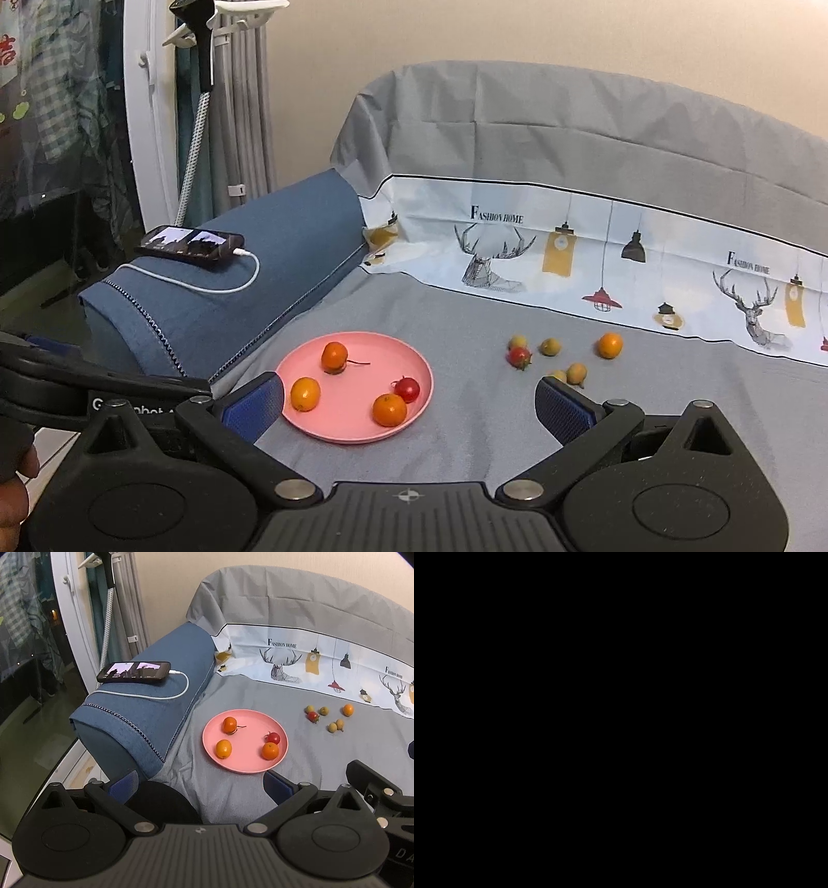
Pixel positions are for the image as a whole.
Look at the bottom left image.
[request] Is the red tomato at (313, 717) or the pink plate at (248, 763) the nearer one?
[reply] the pink plate
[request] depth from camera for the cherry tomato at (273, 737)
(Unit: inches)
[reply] about 16.6 inches
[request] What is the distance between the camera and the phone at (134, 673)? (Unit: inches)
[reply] about 14.9 inches
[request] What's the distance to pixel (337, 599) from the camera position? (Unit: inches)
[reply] about 19.8 inches
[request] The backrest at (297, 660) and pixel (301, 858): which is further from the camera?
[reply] the backrest at (297, 660)
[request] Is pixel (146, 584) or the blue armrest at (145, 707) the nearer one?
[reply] the blue armrest at (145, 707)
